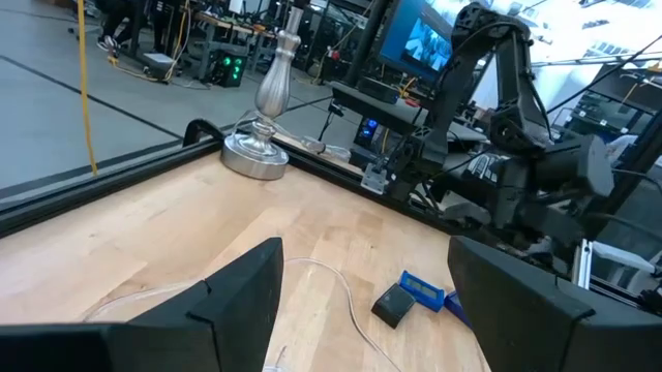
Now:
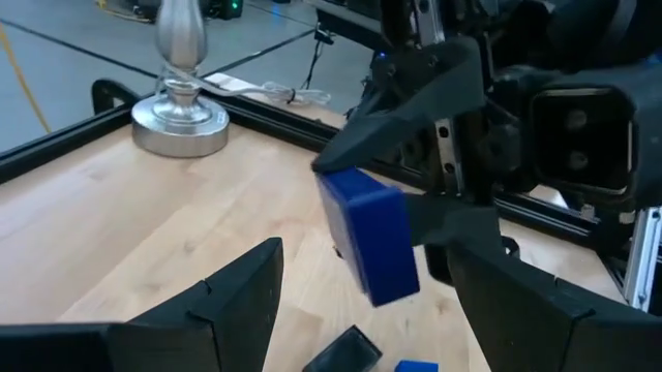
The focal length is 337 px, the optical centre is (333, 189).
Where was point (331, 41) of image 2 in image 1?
[341, 114]
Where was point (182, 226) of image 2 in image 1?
[271, 220]
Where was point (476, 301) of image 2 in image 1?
on the gripper
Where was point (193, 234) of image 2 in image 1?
[280, 225]
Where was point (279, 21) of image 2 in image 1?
hidden
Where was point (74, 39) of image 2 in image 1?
[88, 89]
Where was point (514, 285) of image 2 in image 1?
on the gripper
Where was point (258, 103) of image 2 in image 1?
[301, 150]
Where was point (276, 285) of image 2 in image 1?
on the gripper
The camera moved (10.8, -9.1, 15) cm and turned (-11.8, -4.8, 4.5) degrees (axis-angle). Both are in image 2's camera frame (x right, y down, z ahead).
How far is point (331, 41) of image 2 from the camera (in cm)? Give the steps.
In image 1: (341, 114)
Lens distortion: small
Corrected for the turn = (341, 114) rotated by (11.8, 4.8, -4.5) degrees = (362, 34)
Disparity in x = 362 − 331 = 31 px
Pixels from centre = 362 − 333 = 29 px
Depth = (focal length × move right − pixels from centre × move ahead) ÷ disparity = (337 × 10.8 − 29 × 15) ÷ 31 = (3639.6 − 435) ÷ 31 = 3204.6 ÷ 31 = 103.4 cm
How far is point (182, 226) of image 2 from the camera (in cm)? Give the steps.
In image 1: (271, 220)
Lens distortion: small
Corrected for the turn = (271, 220) rotated by (11.8, 4.8, -4.5) degrees = (300, 154)
Disparity in x = 300 − 182 = 118 px
Pixels from centre = 300 − 333 = -33 px
Depth = (focal length × move right − pixels from centre × move ahead) ÷ disparity = (337 × 10.8 − (-33) × 15) ÷ 118 = (3639.6 − (-495)) ÷ 118 = 4134.6 ÷ 118 = 35.0 cm
